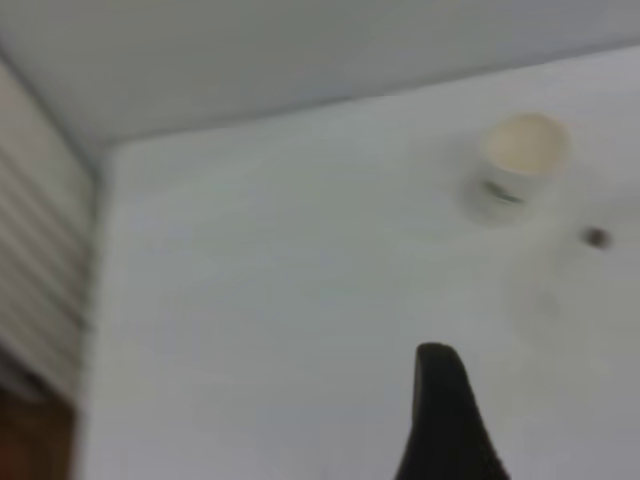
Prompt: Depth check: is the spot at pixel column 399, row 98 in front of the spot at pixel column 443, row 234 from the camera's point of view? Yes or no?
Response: no

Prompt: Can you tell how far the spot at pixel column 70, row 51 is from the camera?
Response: about 715 millimeters

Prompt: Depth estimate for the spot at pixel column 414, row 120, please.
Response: about 814 millimeters

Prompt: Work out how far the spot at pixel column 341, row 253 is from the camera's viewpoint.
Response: about 725 millimeters

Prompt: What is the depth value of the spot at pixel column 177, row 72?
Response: about 766 millimeters

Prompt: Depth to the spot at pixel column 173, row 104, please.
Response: about 813 millimeters

